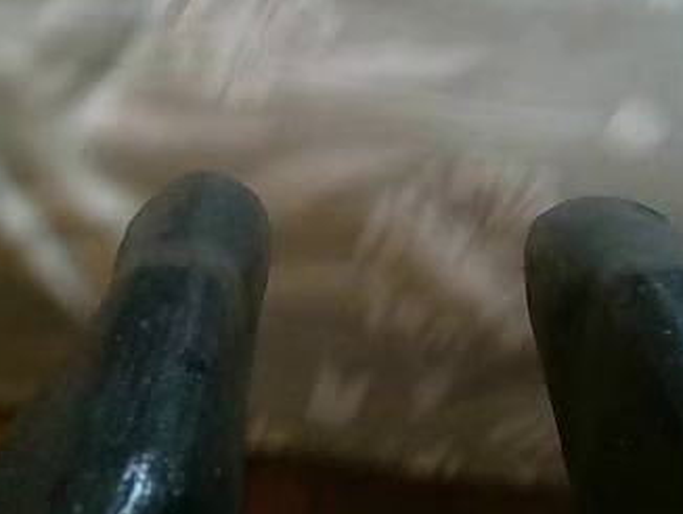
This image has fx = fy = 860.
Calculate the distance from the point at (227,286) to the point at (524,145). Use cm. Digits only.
24.1
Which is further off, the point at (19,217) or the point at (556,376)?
point at (19,217)
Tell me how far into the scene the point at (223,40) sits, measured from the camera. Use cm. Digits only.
29.6
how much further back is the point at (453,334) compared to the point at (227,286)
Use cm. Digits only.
23.8
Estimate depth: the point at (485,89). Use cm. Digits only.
30.4
